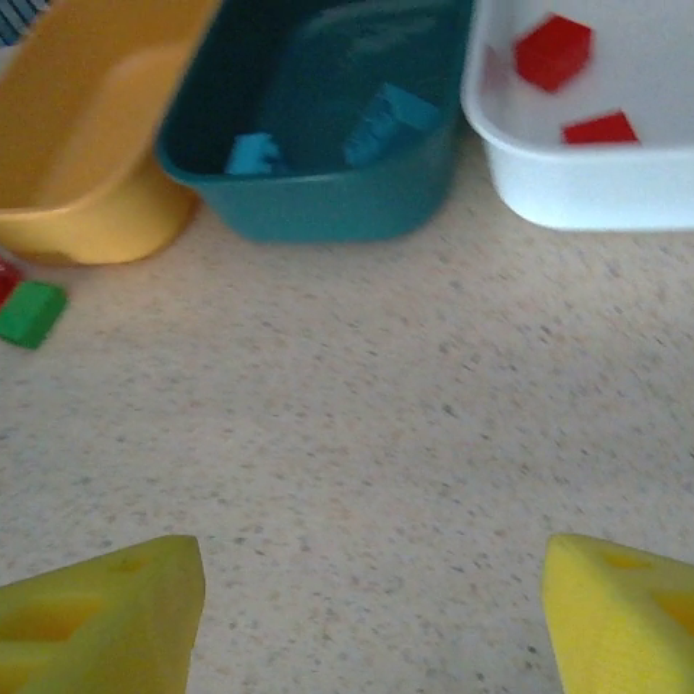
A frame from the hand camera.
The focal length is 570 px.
- If you stood behind the camera looking the way it points, which hand would be on the side of the orange-yellow bin at (52, 172): right or left? Answer in JSON.
- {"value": "left"}
- Which direction in the camera image, right or left, would you advise sending the gripper so it ends up farther from the green lego at (33, 307)? Answer in JSON.
- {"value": "right"}
- If a crop mistakenly cut the part of the orange-yellow bin at (52, 172) out of the photo, which half was removed, right or left? Answer in JSON.
- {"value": "left"}
